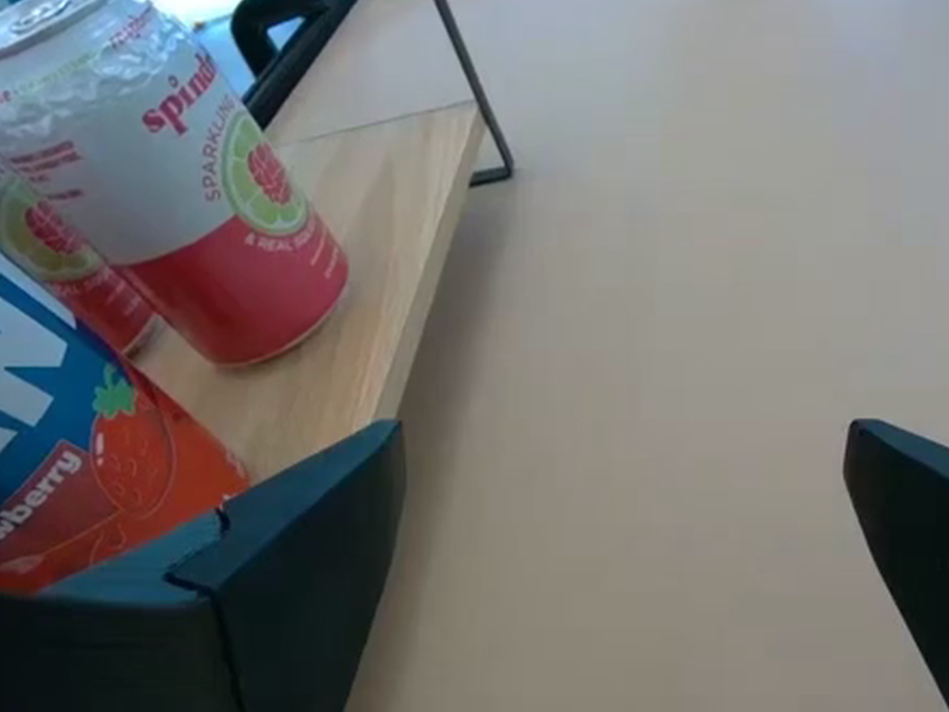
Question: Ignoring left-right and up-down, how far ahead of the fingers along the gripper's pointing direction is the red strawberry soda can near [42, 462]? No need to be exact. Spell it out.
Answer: thirty-four millimetres

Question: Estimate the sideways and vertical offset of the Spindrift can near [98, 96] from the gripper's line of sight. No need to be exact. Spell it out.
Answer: one hundred thirty-five millimetres left; fifty-two millimetres up

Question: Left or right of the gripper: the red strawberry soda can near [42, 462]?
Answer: left

